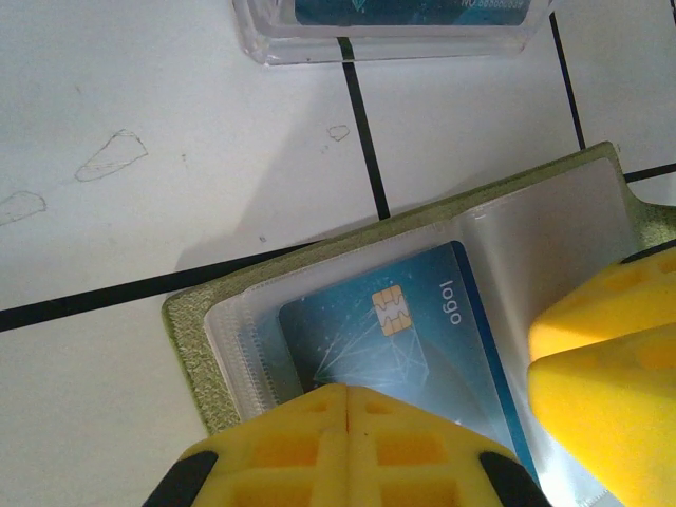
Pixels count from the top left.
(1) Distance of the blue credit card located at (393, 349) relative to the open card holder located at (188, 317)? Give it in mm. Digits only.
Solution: 48
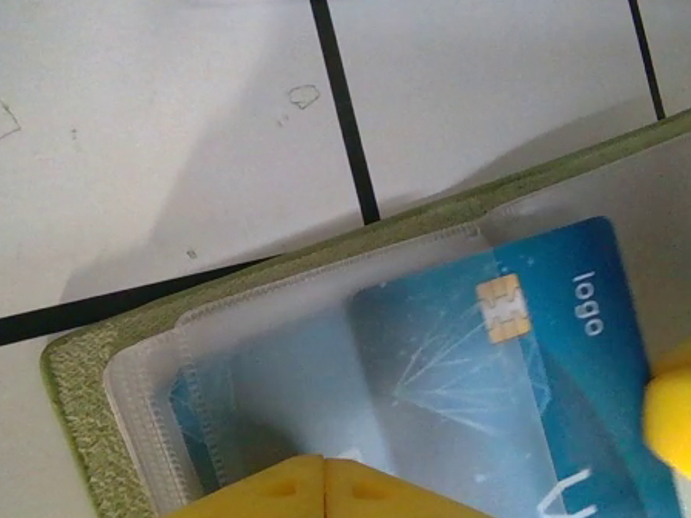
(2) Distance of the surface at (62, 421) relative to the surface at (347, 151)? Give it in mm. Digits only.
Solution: 69
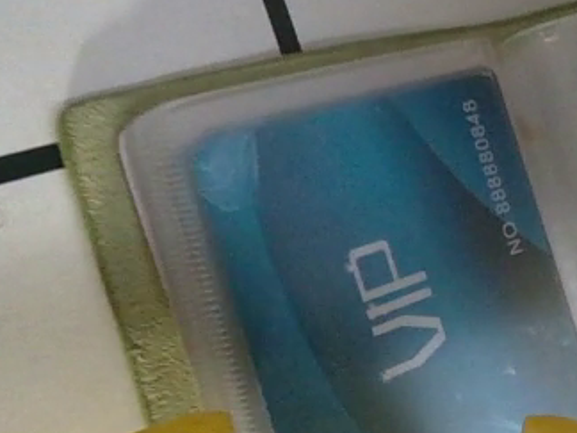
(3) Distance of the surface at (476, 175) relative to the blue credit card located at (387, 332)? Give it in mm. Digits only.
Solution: 31
